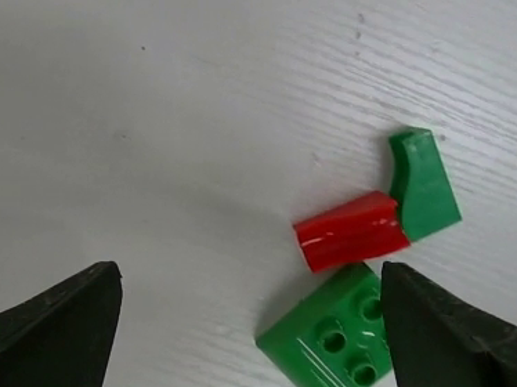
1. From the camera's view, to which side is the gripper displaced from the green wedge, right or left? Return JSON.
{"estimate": "left"}
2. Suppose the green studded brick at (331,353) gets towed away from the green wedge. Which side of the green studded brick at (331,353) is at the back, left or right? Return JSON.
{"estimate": "right"}
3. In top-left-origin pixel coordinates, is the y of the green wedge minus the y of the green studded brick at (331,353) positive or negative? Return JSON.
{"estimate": "negative"}
